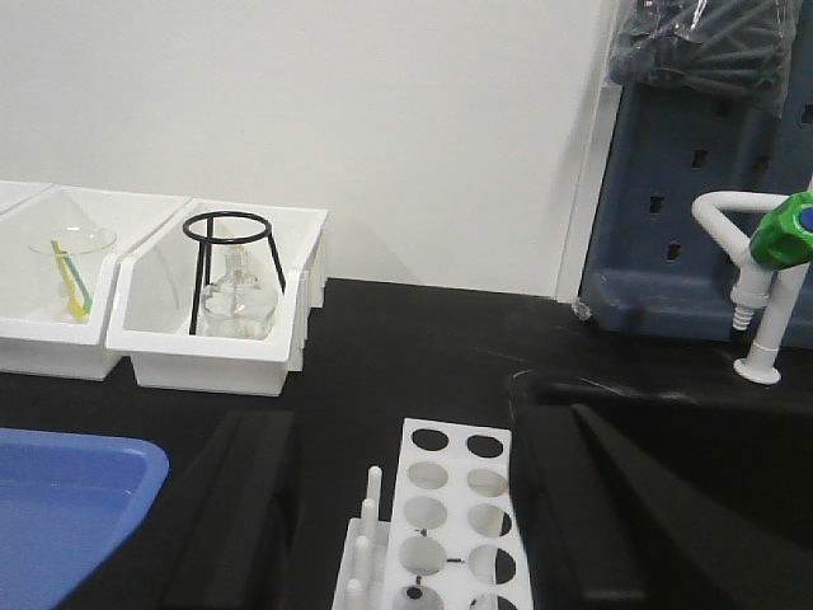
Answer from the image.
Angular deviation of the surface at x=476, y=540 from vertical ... 87°
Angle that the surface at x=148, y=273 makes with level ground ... 87°
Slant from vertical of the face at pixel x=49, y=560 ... 89°
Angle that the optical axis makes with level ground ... 27°
